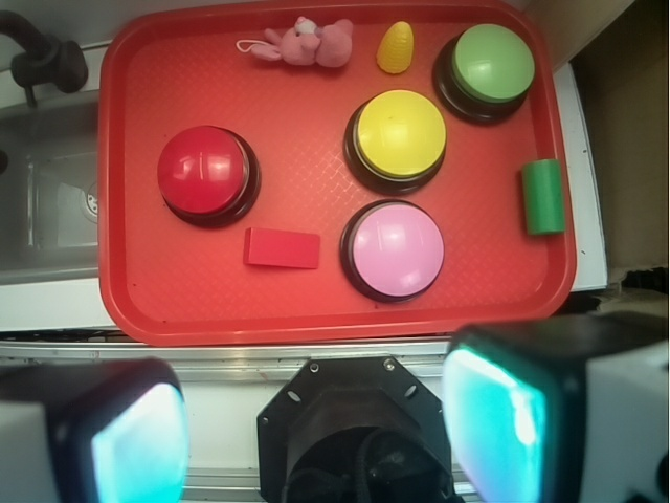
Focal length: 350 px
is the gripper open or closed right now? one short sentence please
the gripper is open.
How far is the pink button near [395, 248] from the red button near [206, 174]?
166 millimetres
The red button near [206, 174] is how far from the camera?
282 millimetres
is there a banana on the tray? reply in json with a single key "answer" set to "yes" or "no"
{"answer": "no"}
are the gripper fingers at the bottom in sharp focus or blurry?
pretty blurry
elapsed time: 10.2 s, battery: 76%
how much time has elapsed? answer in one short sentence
10.2 s have elapsed.
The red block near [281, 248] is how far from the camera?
300 millimetres
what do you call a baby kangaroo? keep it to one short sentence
a baby kangaroo is called a joey.
